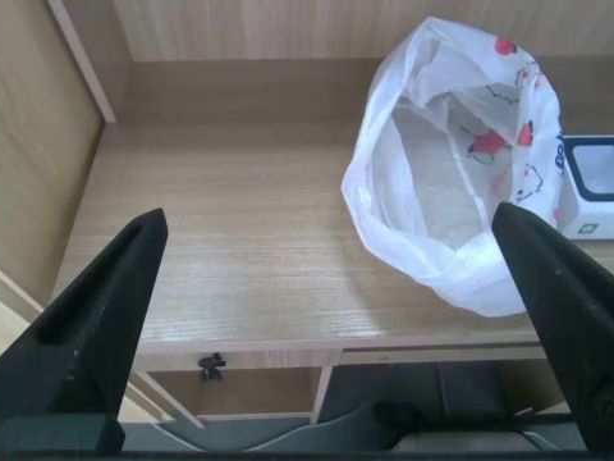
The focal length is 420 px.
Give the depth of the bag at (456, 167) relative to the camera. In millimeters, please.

568mm.

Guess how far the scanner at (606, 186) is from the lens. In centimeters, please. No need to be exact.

It's about 49cm away.

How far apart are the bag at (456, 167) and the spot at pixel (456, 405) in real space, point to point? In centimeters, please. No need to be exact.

It comes to 78cm.

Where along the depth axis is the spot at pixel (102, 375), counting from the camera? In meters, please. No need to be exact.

Around 0.08m.

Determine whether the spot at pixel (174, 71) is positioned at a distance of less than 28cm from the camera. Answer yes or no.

no

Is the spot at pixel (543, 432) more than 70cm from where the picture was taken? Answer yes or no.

yes

